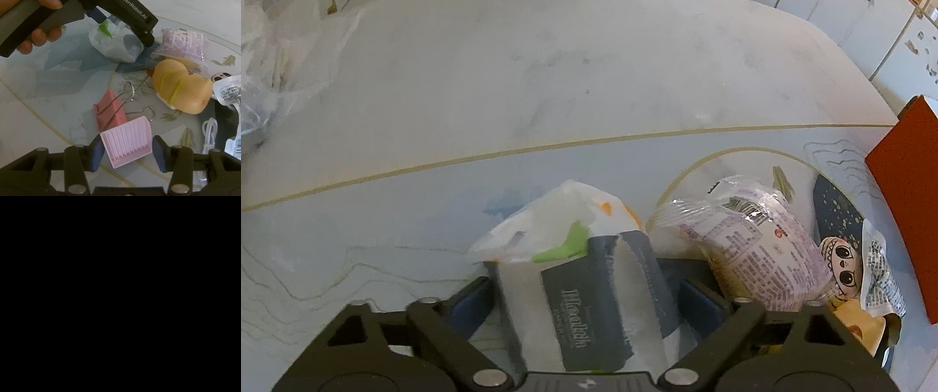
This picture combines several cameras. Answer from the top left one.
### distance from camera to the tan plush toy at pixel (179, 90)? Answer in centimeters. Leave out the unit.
16.7

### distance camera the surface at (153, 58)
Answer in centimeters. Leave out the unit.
22.0

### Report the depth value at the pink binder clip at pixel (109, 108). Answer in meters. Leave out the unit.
0.182

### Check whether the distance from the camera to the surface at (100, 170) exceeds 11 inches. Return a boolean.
False

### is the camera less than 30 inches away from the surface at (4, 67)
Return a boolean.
True

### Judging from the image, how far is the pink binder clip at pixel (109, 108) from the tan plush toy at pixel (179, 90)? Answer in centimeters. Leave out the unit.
7.5

